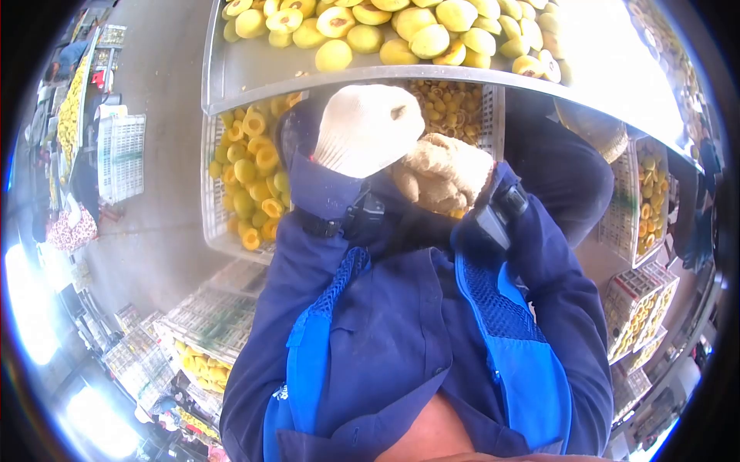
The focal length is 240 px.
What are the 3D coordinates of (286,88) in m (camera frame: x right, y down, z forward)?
(-0.134, -0.226, 0.321)

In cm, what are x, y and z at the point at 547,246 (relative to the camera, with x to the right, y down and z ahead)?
(23.9, 2.5, 25.1)

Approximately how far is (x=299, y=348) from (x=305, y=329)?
0.081 feet

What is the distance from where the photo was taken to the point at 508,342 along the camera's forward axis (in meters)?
0.181

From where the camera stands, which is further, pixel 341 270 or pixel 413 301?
pixel 341 270

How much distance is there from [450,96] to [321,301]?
0.588 metres

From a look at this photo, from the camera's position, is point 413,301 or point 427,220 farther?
point 427,220

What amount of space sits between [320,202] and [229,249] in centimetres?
59.2

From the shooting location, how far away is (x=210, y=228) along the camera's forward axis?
669 mm

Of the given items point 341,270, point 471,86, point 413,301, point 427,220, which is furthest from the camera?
point 471,86

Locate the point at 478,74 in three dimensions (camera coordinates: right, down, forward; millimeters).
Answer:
(165, -232, 276)

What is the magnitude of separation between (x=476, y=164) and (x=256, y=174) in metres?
0.578

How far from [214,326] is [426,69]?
76.9 centimetres

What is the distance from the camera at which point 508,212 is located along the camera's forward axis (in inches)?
10.88

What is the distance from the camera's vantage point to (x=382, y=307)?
0.798 ft

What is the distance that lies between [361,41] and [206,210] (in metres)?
0.665

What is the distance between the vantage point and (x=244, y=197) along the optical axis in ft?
2.207

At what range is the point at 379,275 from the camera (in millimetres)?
312

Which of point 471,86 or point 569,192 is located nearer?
point 569,192

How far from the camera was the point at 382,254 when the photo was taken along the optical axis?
14.97 inches

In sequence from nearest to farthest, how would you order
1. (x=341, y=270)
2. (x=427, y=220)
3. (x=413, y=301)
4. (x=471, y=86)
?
(x=413, y=301) < (x=341, y=270) < (x=427, y=220) < (x=471, y=86)

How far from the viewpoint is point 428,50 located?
0.280 metres

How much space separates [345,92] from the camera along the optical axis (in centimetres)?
21.2
